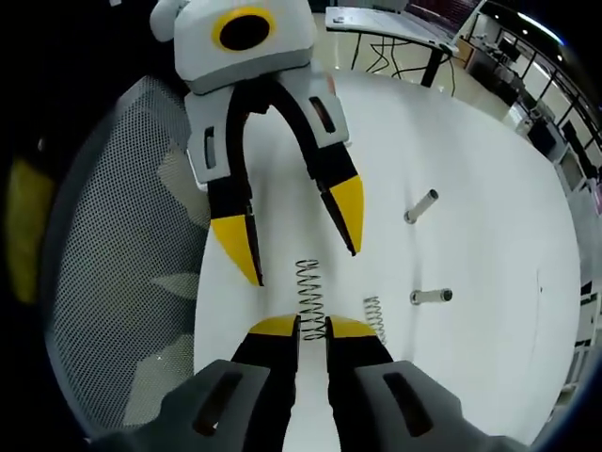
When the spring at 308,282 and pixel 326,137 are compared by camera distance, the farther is the spring at 308,282.
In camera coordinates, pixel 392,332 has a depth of 17.3 centimetres.
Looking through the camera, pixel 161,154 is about 17.0 centimetres away.
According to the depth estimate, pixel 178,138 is 18.8 centimetres from the camera.
